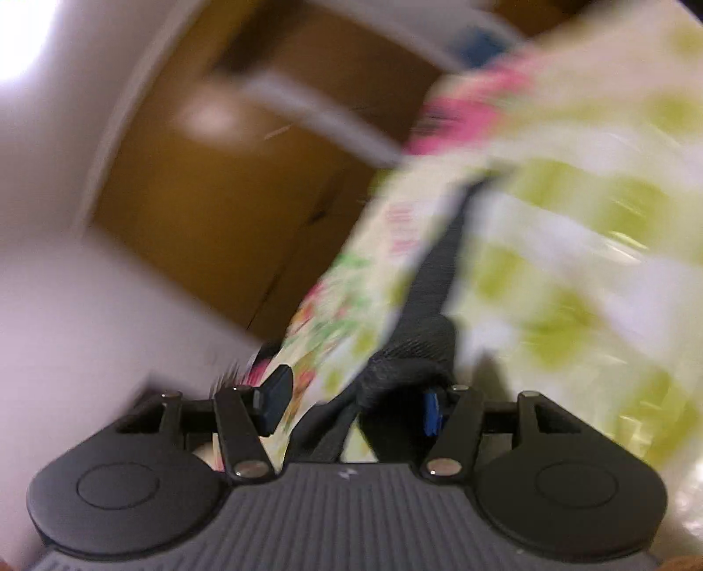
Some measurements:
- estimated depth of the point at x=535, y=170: 31cm
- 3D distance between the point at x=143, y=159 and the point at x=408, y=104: 224cm
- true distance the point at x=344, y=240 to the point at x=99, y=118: 221cm
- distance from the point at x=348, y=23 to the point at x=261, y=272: 235cm
